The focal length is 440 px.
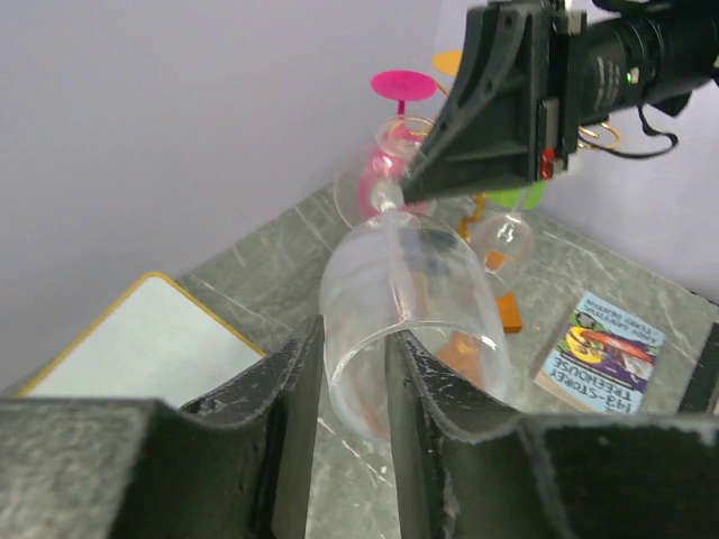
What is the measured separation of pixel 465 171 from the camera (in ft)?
0.89

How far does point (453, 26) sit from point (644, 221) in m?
0.51

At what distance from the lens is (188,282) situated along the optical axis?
2.388 feet

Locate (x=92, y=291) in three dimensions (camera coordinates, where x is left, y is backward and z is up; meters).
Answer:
(0.379, -0.622, -0.027)

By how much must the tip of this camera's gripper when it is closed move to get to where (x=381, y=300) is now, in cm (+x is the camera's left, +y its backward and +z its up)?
(-0.7, -1.0, 0.9)

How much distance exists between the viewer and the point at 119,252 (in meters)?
0.62

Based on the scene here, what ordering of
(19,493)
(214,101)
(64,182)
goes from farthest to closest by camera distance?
1. (214,101)
2. (64,182)
3. (19,493)

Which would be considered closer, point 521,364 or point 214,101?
point 214,101

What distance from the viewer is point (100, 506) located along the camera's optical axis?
0.03 meters

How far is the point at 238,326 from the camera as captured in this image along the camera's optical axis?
0.67 metres

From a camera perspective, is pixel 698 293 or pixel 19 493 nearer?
pixel 19 493

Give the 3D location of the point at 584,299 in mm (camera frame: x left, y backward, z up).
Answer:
(-366, -708, -43)

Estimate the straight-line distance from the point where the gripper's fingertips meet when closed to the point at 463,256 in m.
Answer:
0.06

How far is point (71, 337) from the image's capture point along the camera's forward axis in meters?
0.64

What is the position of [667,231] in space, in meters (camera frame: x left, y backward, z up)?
(-0.549, -0.772, 0.072)

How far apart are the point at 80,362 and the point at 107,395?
47 mm

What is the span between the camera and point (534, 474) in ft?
0.10

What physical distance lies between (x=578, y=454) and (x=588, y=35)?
26.3cm

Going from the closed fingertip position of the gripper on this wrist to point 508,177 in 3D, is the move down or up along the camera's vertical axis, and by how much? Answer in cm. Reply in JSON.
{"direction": "up", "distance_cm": 7.7}

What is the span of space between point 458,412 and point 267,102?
27.08 inches

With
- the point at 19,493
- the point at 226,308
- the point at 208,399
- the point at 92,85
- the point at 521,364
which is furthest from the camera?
the point at 226,308

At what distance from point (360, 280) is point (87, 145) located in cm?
48.6

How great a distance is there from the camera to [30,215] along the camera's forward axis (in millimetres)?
504

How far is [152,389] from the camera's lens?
0.51 metres

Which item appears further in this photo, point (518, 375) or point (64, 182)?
point (518, 375)

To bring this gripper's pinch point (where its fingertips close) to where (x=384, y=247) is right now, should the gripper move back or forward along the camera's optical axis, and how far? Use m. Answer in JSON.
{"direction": "forward", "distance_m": 0.034}

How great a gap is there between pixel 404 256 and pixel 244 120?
0.57 meters
